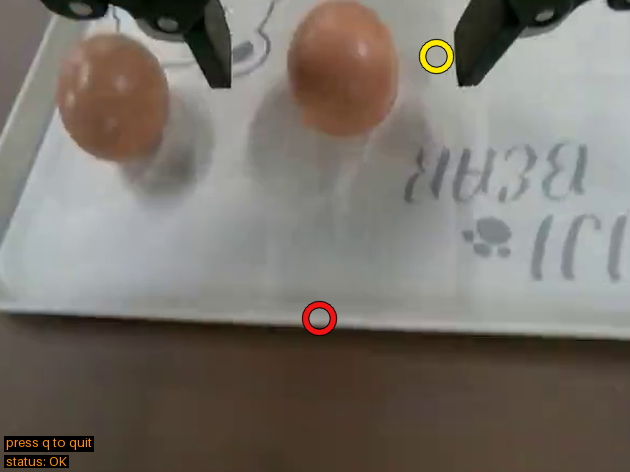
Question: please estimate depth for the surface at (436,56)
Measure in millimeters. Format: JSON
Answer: {"estimate_mm": 178}

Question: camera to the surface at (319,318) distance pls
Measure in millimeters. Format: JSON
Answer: {"estimate_mm": 140}

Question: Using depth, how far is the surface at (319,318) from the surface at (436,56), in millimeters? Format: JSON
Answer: {"estimate_mm": 124}

